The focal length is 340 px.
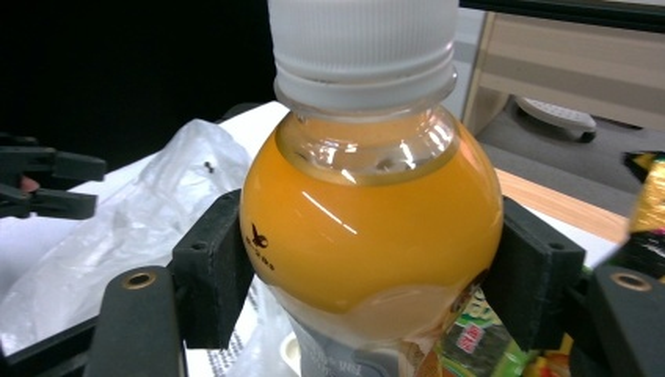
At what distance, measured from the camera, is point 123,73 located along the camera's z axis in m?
1.15

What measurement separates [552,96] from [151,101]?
4.916 feet

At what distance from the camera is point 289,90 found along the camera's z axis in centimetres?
6.2

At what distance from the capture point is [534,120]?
1.79 m

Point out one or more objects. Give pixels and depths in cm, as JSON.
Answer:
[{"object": "bottle", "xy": [369, 228], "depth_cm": 6.2}]

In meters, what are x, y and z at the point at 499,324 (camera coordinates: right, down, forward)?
(0.125, 0.101, 0.252)

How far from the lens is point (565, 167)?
1466 mm

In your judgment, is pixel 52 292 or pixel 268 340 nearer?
pixel 268 340

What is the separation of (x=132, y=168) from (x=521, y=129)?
1.77 meters

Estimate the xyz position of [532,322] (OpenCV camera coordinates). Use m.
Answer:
(0.044, 0.030, 0.075)

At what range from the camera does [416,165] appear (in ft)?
0.21

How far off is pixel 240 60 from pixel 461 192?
62.71 inches

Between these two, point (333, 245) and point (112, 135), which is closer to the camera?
point (333, 245)

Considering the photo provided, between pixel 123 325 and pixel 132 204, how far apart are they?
1.115ft

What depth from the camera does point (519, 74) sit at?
1.30m

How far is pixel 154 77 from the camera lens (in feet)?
4.06

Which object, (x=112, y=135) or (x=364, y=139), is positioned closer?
(x=364, y=139)

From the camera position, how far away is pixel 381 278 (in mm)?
62
